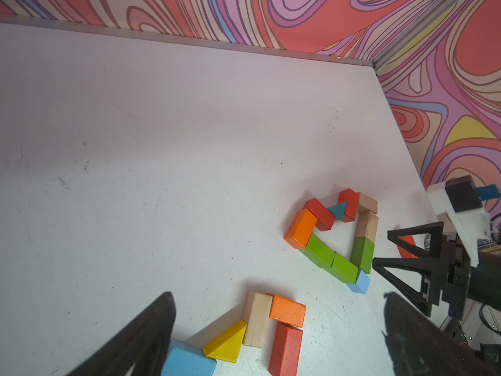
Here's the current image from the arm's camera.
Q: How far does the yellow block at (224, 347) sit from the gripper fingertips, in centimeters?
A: My estimate: 22.7 centimeters.
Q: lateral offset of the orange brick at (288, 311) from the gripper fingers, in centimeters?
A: Roughly 1.9 centimeters right.
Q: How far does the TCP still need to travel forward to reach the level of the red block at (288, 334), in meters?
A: Approximately 0.118 meters.
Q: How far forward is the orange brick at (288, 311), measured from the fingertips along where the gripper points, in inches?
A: Approx. 5.4 inches.
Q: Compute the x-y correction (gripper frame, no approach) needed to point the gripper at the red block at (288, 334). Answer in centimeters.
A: Shift 1.8 centimeters right and 23.1 centimeters down.
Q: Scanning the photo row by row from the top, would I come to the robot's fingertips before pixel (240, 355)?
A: Yes.
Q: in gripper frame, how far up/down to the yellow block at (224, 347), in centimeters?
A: Move 20.0 centimeters down.
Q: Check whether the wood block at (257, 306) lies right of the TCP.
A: no
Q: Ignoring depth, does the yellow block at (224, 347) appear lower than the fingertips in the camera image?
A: Yes.
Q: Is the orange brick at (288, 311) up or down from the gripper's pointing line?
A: You'd move down.
